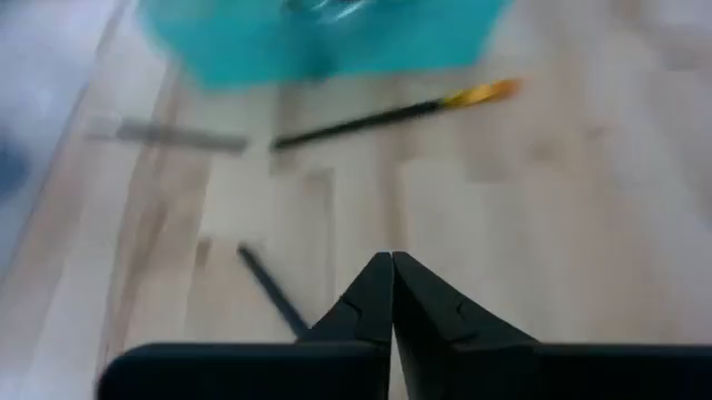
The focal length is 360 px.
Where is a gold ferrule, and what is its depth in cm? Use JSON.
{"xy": [472, 96], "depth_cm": 26.1}
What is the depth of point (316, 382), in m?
0.04
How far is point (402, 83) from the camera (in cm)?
27.7
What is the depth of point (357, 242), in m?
0.22
